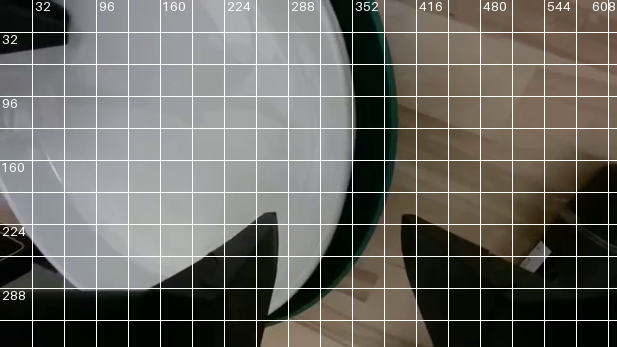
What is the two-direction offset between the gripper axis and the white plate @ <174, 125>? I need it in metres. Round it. Left 0.10 meters / up 0.01 meters.
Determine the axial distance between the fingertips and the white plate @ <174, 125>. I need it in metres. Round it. 0.10 meters.
